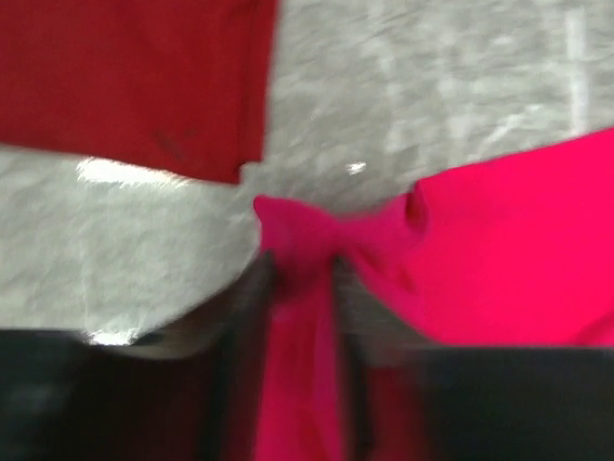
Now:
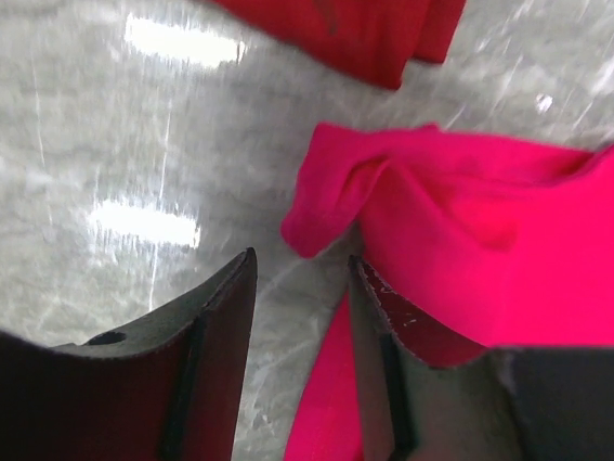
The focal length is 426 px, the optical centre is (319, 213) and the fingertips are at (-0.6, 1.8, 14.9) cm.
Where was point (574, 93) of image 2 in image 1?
[374, 156]
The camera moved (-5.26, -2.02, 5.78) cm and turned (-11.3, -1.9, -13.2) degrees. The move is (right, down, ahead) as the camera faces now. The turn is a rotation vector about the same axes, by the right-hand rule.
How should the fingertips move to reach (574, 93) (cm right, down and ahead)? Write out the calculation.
Same point in image 1: (374, 156)
Lens distortion: small
With the camera's turn undone = (374, 156) rotated by (11.3, 1.9, 13.2) degrees = (413, 84)
Parallax in x = 413 - 574 = -161 px
Pixels from centre = 413 - 319 = 94 px
Depth = (focal length * move right - pixels from centre * move ahead) / parallax = (426 * (-5.26) - 94 * 5.78) / (-161) = (-2240.76 - 543.32) / (-161) = -2784.08 / (-161) = 17.3 cm
Right of the camera = (x - centre x) * depth / focal length = (574 - 319) * 17.3 / 426 = 10.4 cm
Down from the camera = (y - centre y) * depth / focal length = (93 - 213) * 17.3 / 426 = -4.9 cm
From the fingertips = (right, down, depth) - fingertips = (10.4, -4.9, 17.3) - (-0.6, 1.8, 14.9) = (11.0, -6.7, 2.4) cm
Would closing now pinch that exact spot? no
